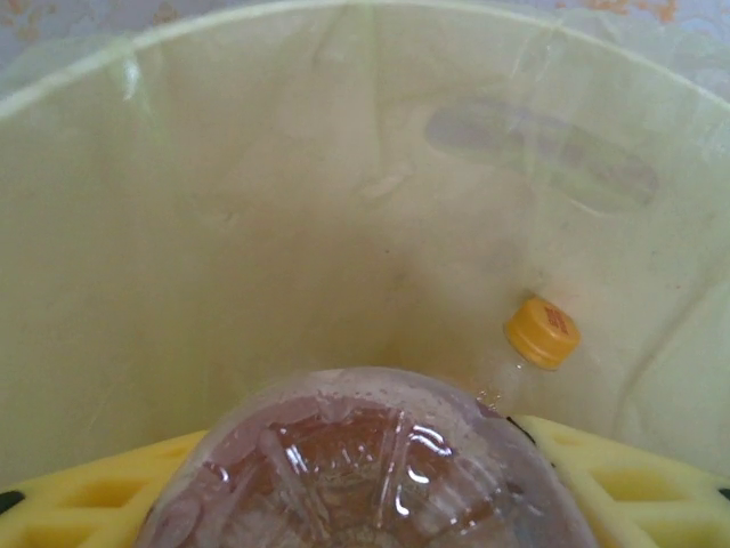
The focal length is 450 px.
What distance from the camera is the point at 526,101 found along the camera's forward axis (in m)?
0.14

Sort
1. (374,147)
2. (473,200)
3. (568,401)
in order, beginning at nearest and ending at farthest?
(374,147)
(473,200)
(568,401)

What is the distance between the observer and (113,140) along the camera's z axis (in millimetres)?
88

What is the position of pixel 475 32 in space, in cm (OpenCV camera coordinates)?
(3.3, -6.9, 12.6)

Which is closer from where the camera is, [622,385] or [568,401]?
[622,385]

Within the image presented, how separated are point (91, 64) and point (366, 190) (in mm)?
109

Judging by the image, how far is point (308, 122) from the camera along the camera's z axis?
131 mm

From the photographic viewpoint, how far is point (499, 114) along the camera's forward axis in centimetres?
15.1

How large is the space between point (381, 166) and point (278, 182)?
42mm

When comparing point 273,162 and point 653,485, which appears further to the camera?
point 273,162

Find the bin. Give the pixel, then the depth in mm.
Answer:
(228, 228), 142 mm

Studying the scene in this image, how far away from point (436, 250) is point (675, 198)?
0.310 feet

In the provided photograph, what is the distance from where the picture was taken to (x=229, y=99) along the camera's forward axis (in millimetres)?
106

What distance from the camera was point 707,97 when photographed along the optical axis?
0.438ft

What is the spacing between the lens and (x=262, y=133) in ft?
0.40

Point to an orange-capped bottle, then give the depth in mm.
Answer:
(542,331), 210 mm

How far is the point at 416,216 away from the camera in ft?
0.64

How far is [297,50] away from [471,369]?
0.19 m

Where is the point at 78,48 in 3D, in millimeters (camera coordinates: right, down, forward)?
(-153, -124, 242)

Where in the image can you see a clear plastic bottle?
[376, 462]
